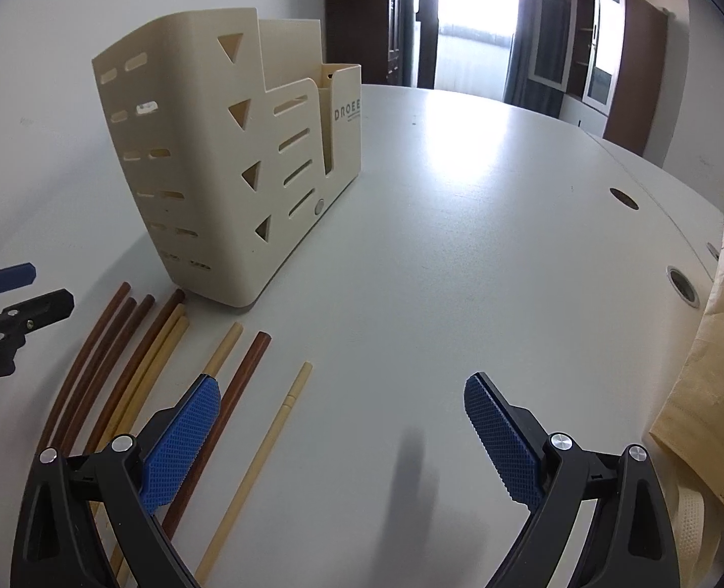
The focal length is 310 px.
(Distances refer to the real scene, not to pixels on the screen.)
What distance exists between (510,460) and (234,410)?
5.21 inches

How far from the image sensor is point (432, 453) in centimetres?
13.3

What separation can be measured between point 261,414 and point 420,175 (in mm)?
284

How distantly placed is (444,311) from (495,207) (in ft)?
0.509

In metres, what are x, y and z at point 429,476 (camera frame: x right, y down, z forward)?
(0.033, 0.086, 0.125)

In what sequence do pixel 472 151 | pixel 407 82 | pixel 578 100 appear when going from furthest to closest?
1. pixel 407 82
2. pixel 578 100
3. pixel 472 151

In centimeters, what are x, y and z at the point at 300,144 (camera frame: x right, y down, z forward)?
(-4.0, -9.9, 18.5)

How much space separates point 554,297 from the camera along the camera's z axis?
204mm

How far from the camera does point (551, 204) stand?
299mm

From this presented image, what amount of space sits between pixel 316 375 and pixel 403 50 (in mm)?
2867

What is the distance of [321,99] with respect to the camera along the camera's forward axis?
0.682 feet

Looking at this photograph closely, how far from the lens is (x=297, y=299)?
0.198m

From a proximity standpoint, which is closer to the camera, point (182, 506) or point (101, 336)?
point (182, 506)

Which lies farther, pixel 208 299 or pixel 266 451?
pixel 208 299

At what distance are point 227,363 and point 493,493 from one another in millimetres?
159

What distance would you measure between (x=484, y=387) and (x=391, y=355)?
0.078m

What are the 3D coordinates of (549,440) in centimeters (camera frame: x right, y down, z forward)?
(5.1, 3.9, 6.5)

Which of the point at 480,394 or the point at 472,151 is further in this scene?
the point at 472,151

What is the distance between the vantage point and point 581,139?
1.748 feet

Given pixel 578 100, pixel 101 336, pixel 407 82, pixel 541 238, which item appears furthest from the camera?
pixel 407 82

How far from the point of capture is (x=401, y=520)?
11.1cm

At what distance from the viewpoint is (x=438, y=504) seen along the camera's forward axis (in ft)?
0.380

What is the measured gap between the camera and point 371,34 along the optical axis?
57.23 inches
